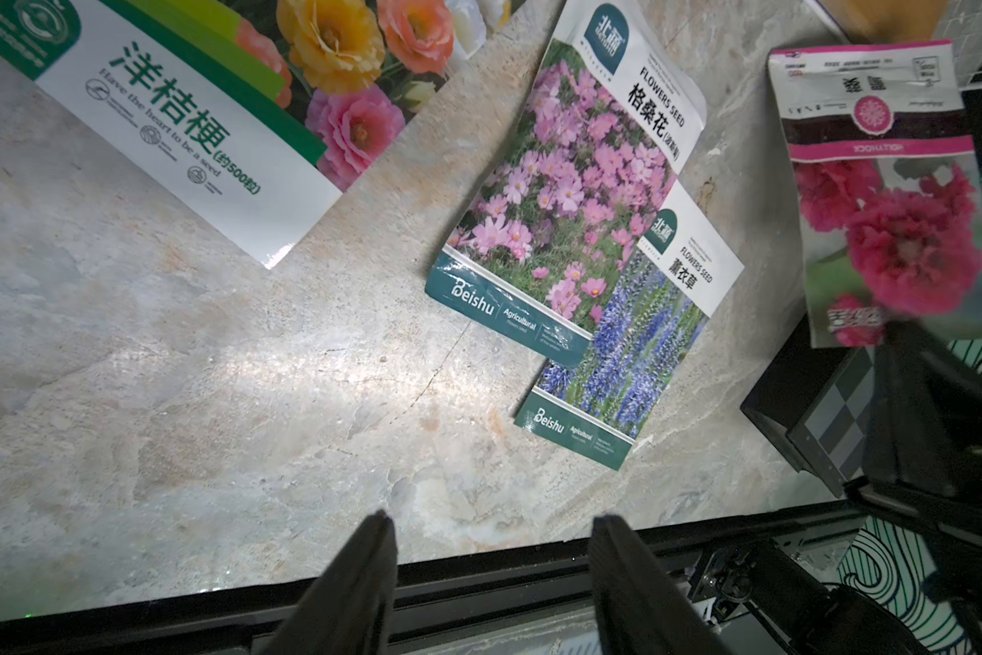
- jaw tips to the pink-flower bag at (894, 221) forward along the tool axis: 16.5 cm.
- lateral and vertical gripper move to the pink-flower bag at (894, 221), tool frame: 23.7 cm right, 3.1 cm up.
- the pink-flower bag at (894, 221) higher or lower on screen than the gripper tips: Higher.
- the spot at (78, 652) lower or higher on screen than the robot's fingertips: Lower.
